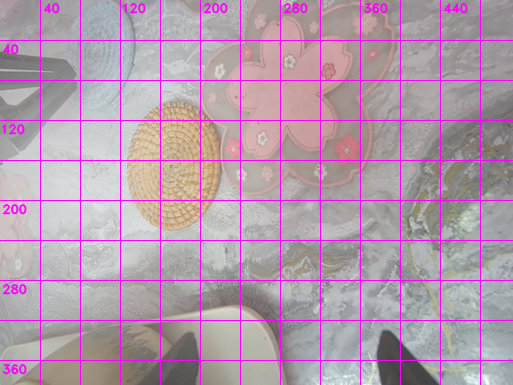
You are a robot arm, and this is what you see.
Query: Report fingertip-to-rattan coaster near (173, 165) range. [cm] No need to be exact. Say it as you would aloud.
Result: Nineteen centimetres
